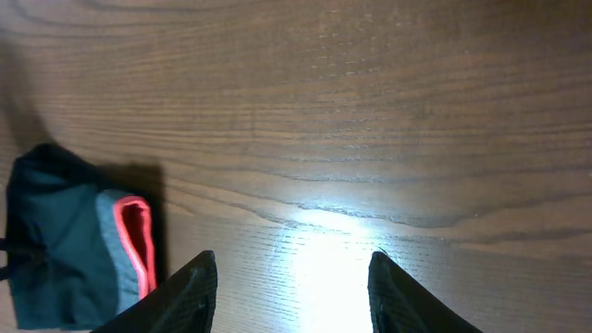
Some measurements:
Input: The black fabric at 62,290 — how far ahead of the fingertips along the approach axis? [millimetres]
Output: about 205 mm
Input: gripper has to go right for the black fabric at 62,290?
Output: no
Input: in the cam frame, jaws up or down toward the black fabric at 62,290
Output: down
